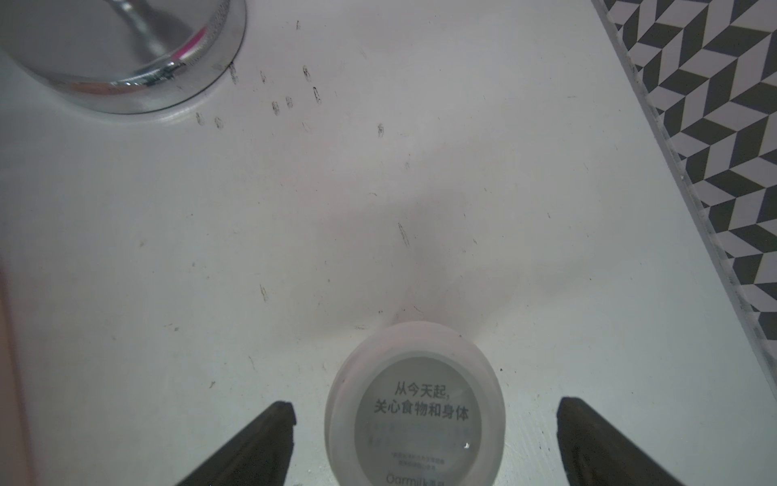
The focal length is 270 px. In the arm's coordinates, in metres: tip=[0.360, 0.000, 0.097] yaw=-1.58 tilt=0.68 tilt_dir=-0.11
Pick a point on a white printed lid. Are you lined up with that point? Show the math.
White printed lid: at (414, 420)
Where the gripper would land if lowered vertically: (414, 397)
Error right in the picture: about 0.000 m
Error up in the picture: about -0.008 m
Picture right, in the arm's axes = (cos(yaw), sin(yaw)) = (cos(-1.58), sin(-1.58)) = (-0.009, -1.000)
Picture up, in the arm's axes = (-sin(yaw), cos(yaw)) = (1.000, -0.009)
Move = error right * picture right + error up * picture up = 0.000 * (-0.009, -1.000) + (-0.008) * (1.000, -0.009) = (-0.008, 0.000) m
New position = tip + move = (0.360, 0.000) + (-0.008, 0.000) = (0.352, 0.000) m
Distance to move = sqrt((-0.008)^2 + 0.000^2) = 0.008 m
Lined up (within 0.02 m)? 0.008 < 0.02, so yes
